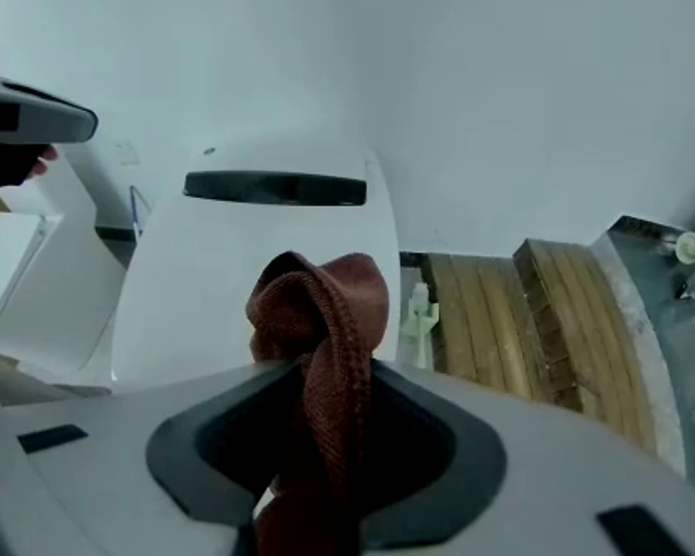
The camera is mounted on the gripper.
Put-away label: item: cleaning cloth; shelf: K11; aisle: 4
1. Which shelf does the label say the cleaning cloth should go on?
The label says the cleaning cloth goes on shelf K11.
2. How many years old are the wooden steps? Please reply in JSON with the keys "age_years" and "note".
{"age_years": null, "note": "The photo can't show how old the steps are."}
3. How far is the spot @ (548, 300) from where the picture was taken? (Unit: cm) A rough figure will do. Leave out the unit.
70
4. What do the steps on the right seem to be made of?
Wooden planks
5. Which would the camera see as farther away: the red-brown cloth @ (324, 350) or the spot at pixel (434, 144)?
spot at pixel (434, 144)
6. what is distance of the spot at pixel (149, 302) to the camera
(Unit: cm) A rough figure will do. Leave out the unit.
29
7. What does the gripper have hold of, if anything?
A reddish-brown cloth
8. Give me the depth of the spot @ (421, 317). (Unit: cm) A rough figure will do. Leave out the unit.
74
